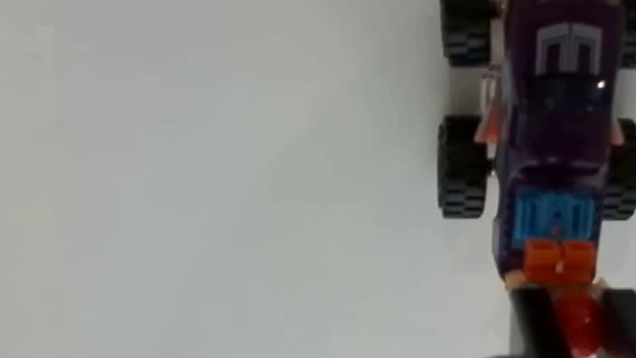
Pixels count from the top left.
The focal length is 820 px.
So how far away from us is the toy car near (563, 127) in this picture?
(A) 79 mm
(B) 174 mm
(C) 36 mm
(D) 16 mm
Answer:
B
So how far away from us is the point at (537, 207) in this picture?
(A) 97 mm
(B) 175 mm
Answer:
B
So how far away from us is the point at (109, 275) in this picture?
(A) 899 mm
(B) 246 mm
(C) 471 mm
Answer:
B
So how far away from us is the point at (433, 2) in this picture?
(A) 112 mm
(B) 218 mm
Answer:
B
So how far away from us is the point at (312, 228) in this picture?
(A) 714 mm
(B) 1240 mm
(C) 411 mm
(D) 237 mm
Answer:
D
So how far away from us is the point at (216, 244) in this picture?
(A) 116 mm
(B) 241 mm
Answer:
B
